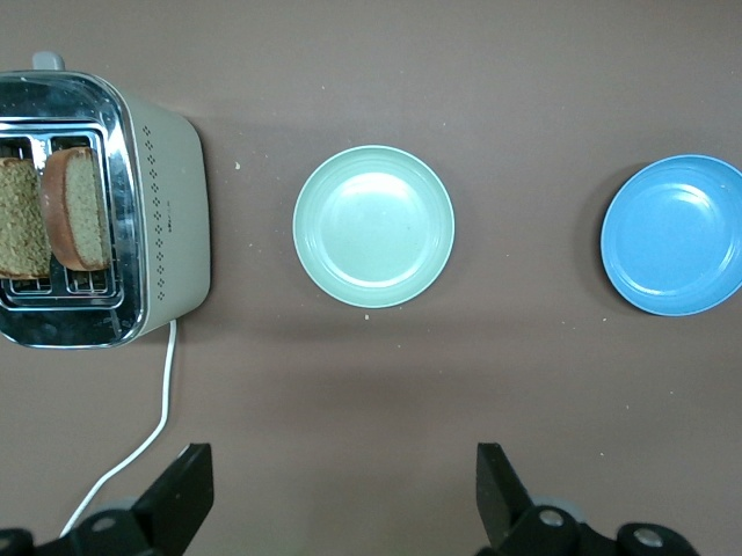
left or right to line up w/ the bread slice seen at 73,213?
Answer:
left
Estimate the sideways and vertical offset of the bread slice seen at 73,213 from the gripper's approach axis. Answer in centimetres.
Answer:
23.7 to the left and 10.1 up
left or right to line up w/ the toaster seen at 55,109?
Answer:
left
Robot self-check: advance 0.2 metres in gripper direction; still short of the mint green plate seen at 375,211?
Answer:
Yes
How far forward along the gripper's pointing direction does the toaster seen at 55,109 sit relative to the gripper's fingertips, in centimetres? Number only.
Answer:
23.6
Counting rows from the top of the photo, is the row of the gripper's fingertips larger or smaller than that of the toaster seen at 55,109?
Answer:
Larger
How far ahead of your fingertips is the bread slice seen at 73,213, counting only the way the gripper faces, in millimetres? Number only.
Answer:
210
